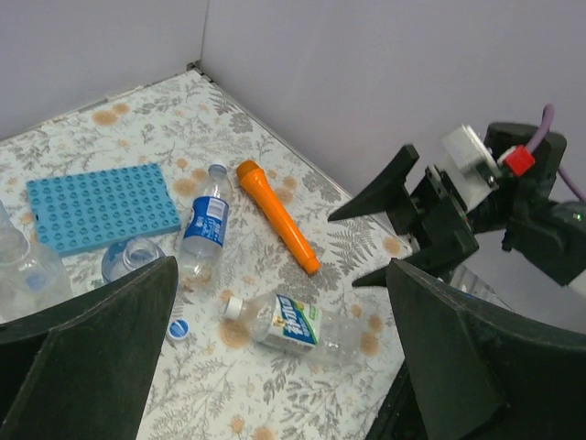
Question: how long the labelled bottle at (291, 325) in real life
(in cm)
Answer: 19.8cm.

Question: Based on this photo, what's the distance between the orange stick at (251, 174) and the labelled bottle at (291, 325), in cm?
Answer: 27.8cm.

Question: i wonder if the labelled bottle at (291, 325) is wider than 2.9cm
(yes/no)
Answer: Yes.

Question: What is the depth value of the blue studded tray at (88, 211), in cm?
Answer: 52.0cm.

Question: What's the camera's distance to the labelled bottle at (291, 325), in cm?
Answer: 48.5cm.

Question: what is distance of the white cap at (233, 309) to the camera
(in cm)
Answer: 49.0cm.

